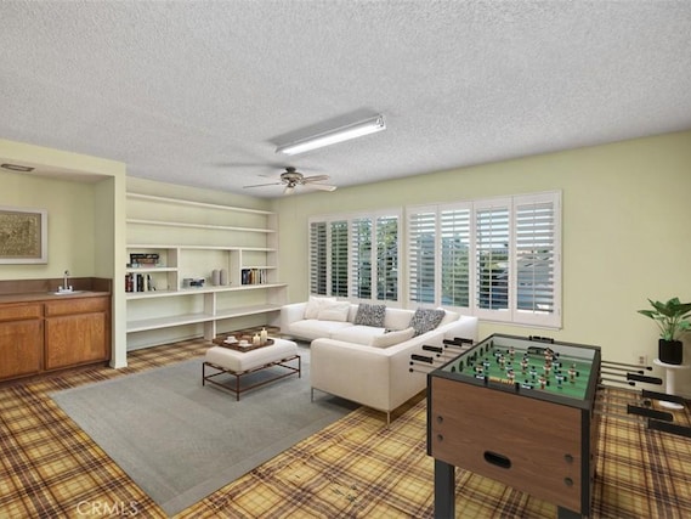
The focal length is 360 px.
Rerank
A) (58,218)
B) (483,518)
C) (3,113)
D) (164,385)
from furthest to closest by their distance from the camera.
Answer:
1. (58,218)
2. (164,385)
3. (3,113)
4. (483,518)

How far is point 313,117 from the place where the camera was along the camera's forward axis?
3206 millimetres

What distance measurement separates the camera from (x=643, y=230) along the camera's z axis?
393 centimetres

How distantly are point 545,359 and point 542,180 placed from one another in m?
2.78

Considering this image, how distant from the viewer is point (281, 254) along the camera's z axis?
741 cm

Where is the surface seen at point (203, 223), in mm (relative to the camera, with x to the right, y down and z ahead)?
(-2604, -665, 6449)

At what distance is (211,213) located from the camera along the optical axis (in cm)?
657

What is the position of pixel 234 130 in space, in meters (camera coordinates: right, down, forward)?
(-1.09, -1.27, 3.49)

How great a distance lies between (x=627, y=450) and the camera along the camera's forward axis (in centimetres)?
282

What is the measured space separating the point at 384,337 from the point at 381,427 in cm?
76

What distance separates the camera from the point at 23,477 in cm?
226

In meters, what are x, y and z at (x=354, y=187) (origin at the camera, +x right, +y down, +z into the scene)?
(0.13, -1.26, 6.32)

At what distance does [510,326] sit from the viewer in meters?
4.68

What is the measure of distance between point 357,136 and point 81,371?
4.36m

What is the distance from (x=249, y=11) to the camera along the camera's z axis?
1.82 m

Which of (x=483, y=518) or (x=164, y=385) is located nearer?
(x=483, y=518)

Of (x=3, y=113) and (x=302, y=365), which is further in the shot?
(x=302, y=365)

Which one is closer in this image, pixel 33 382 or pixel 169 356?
pixel 33 382

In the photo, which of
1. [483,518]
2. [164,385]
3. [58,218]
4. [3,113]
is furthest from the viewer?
[58,218]

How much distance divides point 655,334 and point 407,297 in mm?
2832

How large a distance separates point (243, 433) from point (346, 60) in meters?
2.88

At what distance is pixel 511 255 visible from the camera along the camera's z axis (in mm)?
4628

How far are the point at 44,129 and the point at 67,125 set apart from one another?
1.01 feet
